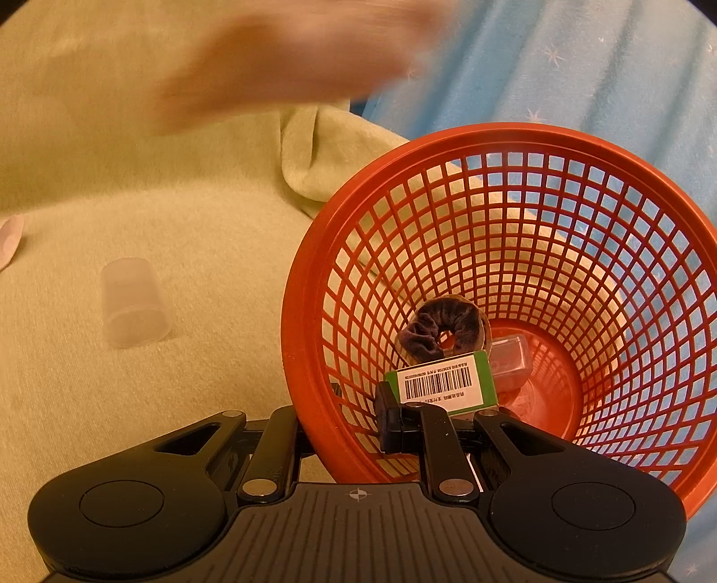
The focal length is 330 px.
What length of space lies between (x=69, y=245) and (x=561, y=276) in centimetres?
44.4

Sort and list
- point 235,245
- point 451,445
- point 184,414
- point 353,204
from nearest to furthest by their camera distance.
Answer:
point 451,445
point 353,204
point 184,414
point 235,245

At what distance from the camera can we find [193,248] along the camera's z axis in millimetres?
346

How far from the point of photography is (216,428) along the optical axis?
0.262ft

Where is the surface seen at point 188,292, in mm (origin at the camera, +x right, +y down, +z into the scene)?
(-131, -32, 289)

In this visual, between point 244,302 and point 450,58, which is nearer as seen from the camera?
point 244,302

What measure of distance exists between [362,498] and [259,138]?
58.2 cm

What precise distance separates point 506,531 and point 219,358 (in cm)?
23.6

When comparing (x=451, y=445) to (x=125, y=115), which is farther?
(x=125, y=115)

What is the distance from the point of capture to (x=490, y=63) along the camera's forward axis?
425 mm

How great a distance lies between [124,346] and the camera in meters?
0.219

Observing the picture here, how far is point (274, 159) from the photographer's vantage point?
550 mm

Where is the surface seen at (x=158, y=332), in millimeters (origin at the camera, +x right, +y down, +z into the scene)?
(-136, 4, 242)

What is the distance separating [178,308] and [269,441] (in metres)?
0.229

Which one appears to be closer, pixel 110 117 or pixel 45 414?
pixel 45 414

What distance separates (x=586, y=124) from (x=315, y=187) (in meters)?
0.541

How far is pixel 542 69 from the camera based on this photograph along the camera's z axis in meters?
0.410

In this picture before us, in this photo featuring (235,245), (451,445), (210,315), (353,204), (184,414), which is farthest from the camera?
(235,245)

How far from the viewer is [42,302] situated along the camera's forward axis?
8.21 inches

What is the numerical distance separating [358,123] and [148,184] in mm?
366

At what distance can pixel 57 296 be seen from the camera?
220mm

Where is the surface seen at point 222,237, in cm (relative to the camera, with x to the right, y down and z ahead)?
(-13.2, -10.8, 38.5)

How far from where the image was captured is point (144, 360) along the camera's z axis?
0.715 feet
